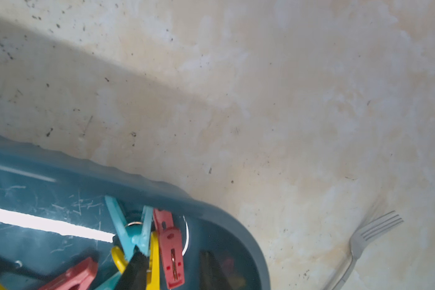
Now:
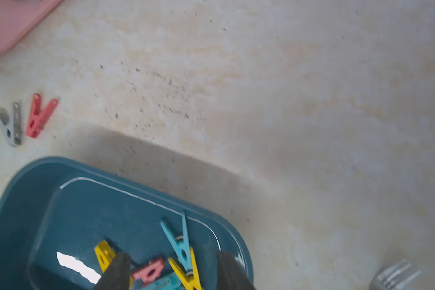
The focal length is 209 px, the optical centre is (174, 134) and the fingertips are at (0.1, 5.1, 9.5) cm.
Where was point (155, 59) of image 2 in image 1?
out of view
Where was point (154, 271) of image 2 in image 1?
[77, 288]
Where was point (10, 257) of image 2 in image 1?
out of view
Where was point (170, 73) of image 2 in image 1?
out of view
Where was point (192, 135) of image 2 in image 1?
[146, 29]
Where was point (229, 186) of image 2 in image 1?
[209, 130]
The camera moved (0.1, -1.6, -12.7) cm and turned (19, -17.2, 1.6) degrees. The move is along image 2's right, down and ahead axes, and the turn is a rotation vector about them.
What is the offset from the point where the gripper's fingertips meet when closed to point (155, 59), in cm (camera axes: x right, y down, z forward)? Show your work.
Same point in image 1: out of view, so can't triangulate
Depth by eye: about 28.7 cm
Right of the camera: about -2.7 cm
Down from the camera: about -9.5 cm
Offset = (right, down, depth) - fingertips = (-2.7, -9.5, 28.7) - (0.1, 5.1, 9.5) = (-2.8, -14.6, 19.2) cm
Between the fingers? no
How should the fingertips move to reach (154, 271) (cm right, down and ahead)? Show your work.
Same point in image 1: (77, 288)
Lens distortion: small
Corrected for the turn = (77, 288) rotated by (-19, 17.2, -1.6) degrees = (131, 410)
Shift in y = 410 - 271 = 139 px
Pixels from centre = 410 - 134 = 276 px
Depth = (focal length * move down - pixels from centre * move ahead) / shift = (209 * (-1.6) - 276 * (-12.7)) / 139 = (-334.4 - (-3505.2)) / 139 = 3170.8 / 139 = 22.8 cm
Right of the camera: about -2.2 cm
Down from the camera: about 13.9 cm
Offset = (right, down, depth) - fingertips = (-2.2, 13.9, 22.8) - (0.1, 5.1, 9.5) = (-2.3, 8.8, 13.3) cm
Between the fingers? no
